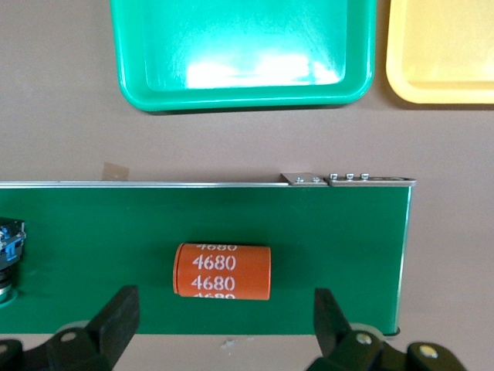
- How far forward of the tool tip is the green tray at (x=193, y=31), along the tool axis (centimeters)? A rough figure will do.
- Approximately 17 cm
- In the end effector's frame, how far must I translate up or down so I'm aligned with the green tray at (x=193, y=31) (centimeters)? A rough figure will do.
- 20 cm up
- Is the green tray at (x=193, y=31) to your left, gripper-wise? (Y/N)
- Y
